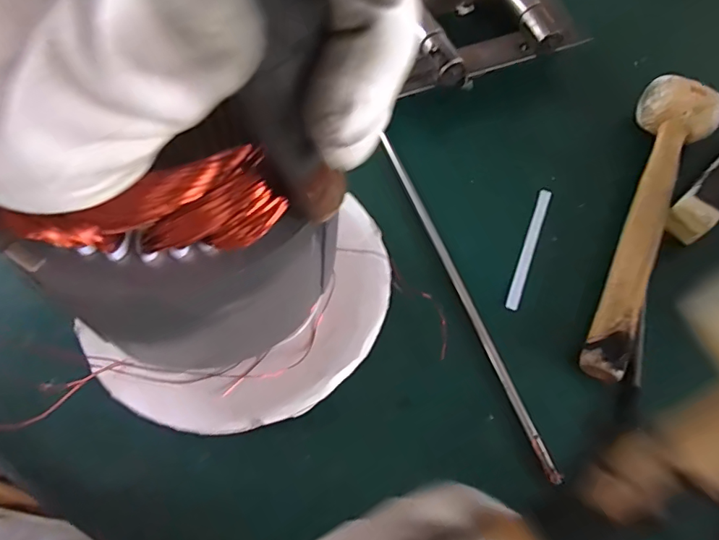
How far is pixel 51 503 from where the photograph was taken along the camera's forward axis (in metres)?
0.282

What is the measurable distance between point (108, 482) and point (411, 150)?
31.1 cm

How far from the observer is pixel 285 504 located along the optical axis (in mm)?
277

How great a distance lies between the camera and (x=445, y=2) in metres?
0.461

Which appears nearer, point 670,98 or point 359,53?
point 359,53

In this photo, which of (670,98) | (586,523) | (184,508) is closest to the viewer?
(586,523)

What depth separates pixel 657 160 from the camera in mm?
388

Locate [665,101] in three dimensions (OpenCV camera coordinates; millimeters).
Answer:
(245, -135, 395)

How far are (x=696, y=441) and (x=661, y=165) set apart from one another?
0.296 meters

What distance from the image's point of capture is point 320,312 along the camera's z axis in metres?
0.318

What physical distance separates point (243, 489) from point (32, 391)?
0.459 feet

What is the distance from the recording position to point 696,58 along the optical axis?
47.2 cm

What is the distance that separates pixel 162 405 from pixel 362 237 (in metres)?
0.169

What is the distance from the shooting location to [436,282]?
0.349 meters

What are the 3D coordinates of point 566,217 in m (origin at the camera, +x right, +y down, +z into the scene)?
(0.161, -0.040, 0.380)

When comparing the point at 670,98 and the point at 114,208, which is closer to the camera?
the point at 114,208

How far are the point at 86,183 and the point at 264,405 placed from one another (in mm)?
206

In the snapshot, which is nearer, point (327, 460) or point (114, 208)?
point (114, 208)

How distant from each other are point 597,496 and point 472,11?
462 mm

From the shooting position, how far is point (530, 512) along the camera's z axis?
169mm

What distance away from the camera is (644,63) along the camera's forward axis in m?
0.470

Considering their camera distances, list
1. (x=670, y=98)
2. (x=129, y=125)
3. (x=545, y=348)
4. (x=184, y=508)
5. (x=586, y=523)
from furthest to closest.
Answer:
1. (x=670, y=98)
2. (x=545, y=348)
3. (x=184, y=508)
4. (x=586, y=523)
5. (x=129, y=125)

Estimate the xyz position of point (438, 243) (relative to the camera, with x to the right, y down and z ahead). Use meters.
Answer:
(0.058, -0.019, 0.358)
